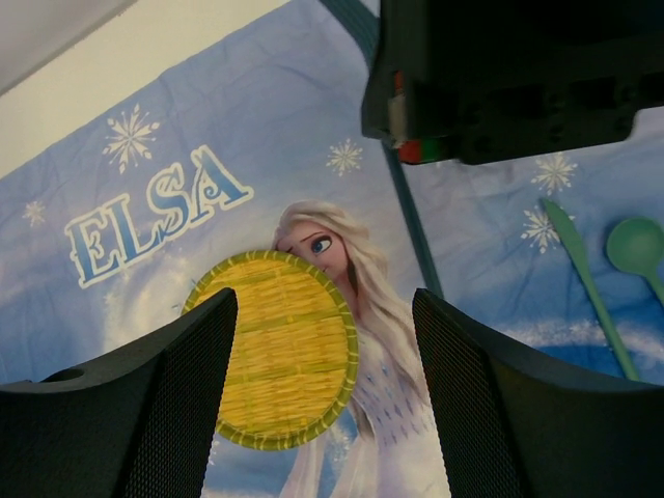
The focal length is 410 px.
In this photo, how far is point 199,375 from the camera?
10.8 centimetres

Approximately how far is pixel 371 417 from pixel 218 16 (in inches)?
16.97

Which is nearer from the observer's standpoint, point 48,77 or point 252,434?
point 252,434

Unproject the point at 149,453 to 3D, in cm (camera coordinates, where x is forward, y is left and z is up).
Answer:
(7.9, 3.6, -4.0)

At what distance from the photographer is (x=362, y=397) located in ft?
1.178

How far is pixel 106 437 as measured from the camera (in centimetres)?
6.4

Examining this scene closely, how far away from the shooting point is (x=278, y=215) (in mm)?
389

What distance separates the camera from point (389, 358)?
1.162 feet

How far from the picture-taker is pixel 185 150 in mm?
424

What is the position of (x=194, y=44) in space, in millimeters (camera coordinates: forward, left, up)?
(433, 148, 222)

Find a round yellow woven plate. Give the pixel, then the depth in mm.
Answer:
(282, 353), 375 mm

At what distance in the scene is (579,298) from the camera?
1.038 feet

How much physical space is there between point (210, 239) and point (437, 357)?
12.69 inches

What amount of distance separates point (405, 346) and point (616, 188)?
0.209 meters

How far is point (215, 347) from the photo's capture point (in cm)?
12.2

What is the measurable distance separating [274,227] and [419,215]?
0.136m

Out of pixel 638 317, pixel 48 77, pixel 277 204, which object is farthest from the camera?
pixel 48 77

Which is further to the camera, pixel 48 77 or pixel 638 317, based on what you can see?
pixel 48 77
